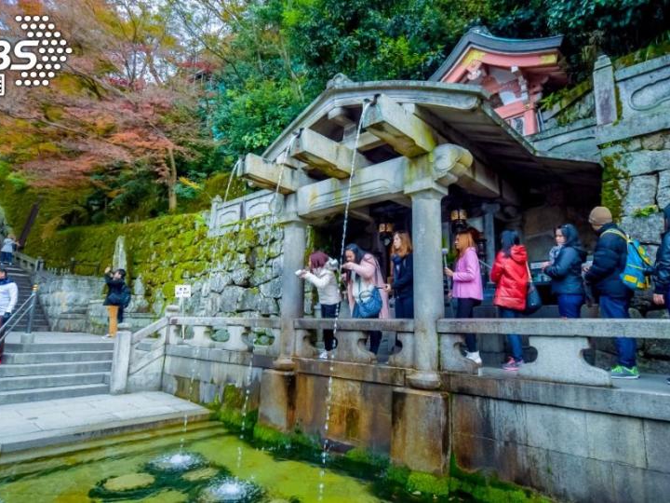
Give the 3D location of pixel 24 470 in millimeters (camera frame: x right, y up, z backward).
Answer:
(-3618, -2558, -4824)

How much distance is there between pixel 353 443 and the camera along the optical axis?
536 cm

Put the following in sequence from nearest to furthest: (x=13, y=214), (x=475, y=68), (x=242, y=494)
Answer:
(x=242, y=494) < (x=475, y=68) < (x=13, y=214)

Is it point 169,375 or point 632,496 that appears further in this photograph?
point 169,375

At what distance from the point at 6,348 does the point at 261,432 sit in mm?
6474

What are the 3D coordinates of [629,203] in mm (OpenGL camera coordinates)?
(4139, 673, -5624)

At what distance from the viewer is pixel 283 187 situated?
6.77 metres

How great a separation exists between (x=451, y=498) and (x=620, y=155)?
5.16 meters

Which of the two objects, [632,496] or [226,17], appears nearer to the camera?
[632,496]

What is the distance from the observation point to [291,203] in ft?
22.8

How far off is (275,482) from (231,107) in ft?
45.3

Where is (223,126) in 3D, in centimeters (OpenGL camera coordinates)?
(-450, 507, -1658)

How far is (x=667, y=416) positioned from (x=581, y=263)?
2.00m

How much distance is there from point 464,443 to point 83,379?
7956 mm

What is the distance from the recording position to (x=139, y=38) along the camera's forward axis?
674 inches

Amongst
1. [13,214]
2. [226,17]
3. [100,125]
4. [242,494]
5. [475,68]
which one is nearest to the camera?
[242,494]

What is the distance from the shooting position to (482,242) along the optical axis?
793 centimetres

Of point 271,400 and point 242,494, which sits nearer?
point 242,494

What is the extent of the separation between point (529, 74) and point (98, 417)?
11.7 m

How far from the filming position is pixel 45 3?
16048mm

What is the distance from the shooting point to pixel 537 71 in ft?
32.2

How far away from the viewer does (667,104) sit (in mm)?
5536

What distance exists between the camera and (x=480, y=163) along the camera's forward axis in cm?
638
